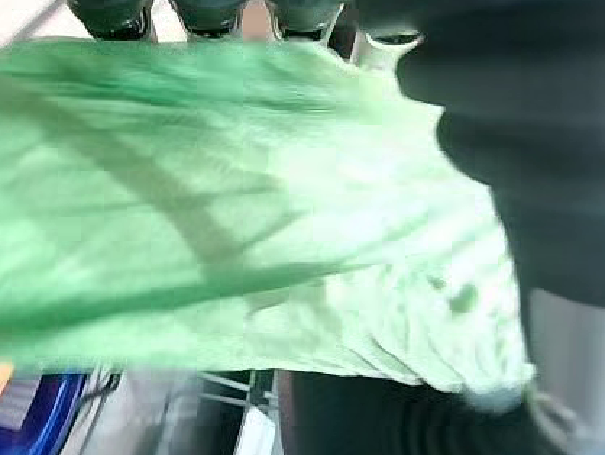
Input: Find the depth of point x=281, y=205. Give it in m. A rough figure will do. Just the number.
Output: 0.13
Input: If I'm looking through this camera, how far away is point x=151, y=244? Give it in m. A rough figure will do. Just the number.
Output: 0.12
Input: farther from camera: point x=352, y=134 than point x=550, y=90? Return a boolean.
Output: true
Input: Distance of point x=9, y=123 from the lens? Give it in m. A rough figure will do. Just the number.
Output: 0.12
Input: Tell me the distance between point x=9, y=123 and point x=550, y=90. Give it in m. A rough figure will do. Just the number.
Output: 0.12
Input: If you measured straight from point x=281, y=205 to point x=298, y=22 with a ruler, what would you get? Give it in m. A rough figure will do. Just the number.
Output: 0.05
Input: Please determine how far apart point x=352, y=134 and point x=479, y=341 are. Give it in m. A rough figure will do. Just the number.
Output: 0.08
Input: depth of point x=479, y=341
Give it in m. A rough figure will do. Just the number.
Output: 0.15
